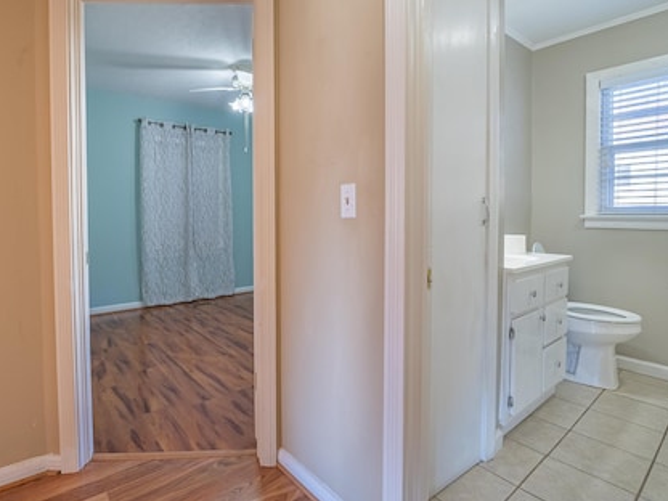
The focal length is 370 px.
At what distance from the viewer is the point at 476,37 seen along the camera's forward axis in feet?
5.43

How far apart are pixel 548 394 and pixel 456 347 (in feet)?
3.82

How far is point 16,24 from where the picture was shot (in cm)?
135

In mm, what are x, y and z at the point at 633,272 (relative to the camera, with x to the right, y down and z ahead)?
(2104, 134, 2960)

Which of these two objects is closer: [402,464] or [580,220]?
[402,464]

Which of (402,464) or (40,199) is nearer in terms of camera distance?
(402,464)

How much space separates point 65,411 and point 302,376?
108 centimetres

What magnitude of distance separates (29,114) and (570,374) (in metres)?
3.55

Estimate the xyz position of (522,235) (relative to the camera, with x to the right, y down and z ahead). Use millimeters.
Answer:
(1398, -134, 3021)

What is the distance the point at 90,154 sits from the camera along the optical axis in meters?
3.76

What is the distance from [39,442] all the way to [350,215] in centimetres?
170

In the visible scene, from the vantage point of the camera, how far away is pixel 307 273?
153 cm

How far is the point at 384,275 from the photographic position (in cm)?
122

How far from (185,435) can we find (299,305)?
101 cm

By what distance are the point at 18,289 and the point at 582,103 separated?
12.6ft

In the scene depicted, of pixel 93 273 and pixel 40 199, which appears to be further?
pixel 93 273

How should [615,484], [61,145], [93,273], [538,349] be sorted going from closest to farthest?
1. [61,145]
2. [615,484]
3. [538,349]
4. [93,273]

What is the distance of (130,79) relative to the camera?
3.47m

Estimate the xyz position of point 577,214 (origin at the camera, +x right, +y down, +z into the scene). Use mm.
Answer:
(1866, -304, 3153)

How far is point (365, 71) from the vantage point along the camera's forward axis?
1214 mm

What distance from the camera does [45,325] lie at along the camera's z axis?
1538 millimetres

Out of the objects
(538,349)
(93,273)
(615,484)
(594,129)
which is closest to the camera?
(615,484)

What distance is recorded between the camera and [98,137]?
12.4 feet
